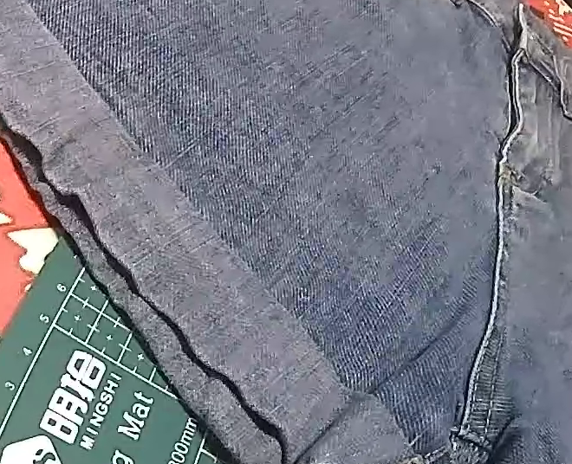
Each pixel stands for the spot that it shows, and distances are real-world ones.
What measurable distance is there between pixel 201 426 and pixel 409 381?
72 millimetres

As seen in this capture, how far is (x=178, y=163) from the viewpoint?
0.195 metres

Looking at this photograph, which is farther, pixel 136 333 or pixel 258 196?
pixel 258 196

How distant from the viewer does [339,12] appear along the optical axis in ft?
0.877

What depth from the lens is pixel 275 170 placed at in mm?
215

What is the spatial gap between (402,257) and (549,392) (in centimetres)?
8.4

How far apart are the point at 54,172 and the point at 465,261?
154mm

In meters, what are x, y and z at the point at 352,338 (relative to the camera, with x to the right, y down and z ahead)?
(0.021, 0.033, 0.200)

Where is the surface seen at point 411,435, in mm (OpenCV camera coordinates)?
(37, 62, 188)

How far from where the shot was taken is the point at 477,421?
0.203 meters

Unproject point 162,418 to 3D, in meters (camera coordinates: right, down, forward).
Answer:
(-0.034, 0.047, 0.163)

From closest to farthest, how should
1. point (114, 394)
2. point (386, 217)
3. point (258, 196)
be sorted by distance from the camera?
point (114, 394), point (258, 196), point (386, 217)

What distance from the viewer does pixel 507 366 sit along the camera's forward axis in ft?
0.745

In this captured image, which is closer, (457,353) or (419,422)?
(419,422)

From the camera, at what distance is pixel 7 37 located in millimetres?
178

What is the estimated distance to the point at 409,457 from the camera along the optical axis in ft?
0.587

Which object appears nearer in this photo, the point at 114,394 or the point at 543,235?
the point at 114,394

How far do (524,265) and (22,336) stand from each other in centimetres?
20.0

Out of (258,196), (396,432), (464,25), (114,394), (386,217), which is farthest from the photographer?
(464,25)

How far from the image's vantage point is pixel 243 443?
165 millimetres

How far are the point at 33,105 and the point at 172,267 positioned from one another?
0.063 metres

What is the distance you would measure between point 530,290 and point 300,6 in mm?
153

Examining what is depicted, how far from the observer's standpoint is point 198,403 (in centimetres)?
16.7
